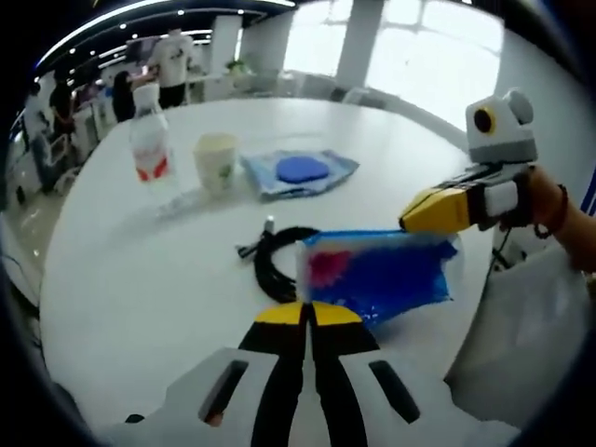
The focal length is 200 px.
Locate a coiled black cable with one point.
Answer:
[276,263]

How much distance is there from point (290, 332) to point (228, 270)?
14.2cm

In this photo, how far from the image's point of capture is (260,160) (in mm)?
344

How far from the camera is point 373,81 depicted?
2192 millimetres

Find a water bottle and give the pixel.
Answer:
(151, 147)

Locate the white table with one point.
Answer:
(140, 289)

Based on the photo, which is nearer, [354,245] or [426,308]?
[354,245]

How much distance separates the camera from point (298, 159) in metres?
0.375

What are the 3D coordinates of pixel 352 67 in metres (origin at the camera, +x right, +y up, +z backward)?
(0.696, 2.263, -2.279)

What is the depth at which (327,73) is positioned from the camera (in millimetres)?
2714

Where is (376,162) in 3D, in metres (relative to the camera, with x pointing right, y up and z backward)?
(0.187, 0.148, -0.487)

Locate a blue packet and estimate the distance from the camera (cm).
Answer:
[377, 272], 13.1 cm

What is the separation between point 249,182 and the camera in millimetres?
315

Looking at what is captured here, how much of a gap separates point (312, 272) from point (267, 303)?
84 millimetres

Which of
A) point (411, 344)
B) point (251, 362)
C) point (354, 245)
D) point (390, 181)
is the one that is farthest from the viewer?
point (390, 181)

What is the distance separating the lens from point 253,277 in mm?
196

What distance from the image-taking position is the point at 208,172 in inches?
9.35

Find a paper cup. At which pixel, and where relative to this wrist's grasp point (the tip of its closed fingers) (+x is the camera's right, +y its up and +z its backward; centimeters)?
(216, 160), offset (-11.3, 12.5, -10.6)

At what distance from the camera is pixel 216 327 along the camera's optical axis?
148mm

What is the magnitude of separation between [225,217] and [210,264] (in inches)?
3.02

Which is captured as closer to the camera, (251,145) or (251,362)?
(251,362)

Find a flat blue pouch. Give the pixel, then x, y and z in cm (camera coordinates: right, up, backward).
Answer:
[300, 172], at (-1.0, 8.0, -34.3)

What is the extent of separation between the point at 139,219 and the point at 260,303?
0.711 feet
